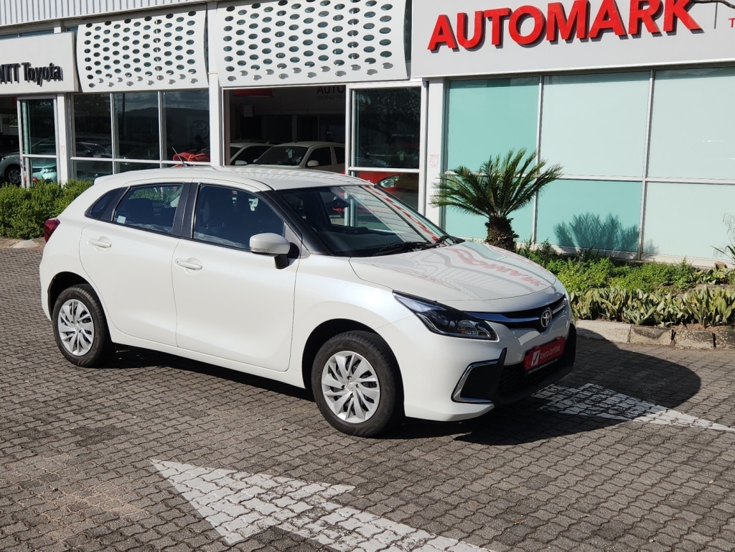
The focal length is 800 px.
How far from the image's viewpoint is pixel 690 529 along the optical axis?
4.04 m

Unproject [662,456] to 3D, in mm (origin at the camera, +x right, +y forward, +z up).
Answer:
(1846, 5023, -1126)

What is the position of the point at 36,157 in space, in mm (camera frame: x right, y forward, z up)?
(-8700, 21109, 3108)

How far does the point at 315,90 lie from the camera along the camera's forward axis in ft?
80.8

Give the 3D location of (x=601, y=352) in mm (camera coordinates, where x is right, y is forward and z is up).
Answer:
(2249, 7695, -734)

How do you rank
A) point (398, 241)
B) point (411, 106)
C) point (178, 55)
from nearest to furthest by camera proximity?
point (398, 241)
point (411, 106)
point (178, 55)

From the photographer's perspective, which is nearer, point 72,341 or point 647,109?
point 72,341

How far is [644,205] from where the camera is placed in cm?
1179

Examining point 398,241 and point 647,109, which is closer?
point 398,241

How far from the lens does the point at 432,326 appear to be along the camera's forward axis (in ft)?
15.9

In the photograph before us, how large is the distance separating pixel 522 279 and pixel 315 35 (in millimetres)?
10491

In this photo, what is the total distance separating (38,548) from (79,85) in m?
17.3

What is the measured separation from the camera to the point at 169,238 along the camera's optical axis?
618 cm

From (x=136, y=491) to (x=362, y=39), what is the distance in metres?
11.2

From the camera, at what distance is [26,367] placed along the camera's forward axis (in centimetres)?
691

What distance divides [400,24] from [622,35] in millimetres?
3907

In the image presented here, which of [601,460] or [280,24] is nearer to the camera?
[601,460]

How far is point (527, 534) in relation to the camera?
13.0 feet

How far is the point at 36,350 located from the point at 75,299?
3.70 feet

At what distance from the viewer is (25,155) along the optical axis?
21438 mm

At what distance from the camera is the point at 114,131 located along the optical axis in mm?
18859

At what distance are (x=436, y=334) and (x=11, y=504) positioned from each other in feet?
8.26

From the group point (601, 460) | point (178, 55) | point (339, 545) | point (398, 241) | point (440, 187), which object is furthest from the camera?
point (178, 55)
